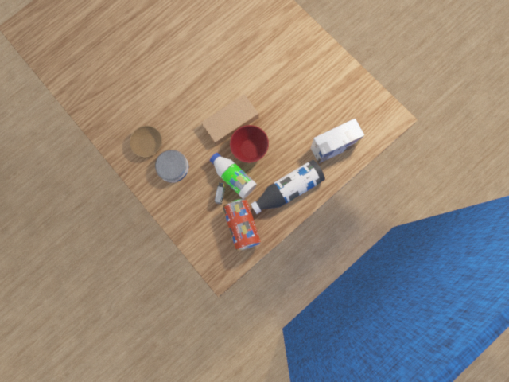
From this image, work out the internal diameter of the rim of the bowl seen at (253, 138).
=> 3.8in
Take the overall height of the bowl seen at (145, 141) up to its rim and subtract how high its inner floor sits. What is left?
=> 0.8in
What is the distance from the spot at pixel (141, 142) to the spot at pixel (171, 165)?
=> 4.9in
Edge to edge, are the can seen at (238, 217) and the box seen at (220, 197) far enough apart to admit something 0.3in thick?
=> yep
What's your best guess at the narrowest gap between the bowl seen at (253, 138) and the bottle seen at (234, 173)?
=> 0.6in
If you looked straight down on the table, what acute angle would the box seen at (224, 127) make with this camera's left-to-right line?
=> 34°
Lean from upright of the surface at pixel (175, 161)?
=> 90°
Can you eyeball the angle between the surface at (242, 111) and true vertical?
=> 90°
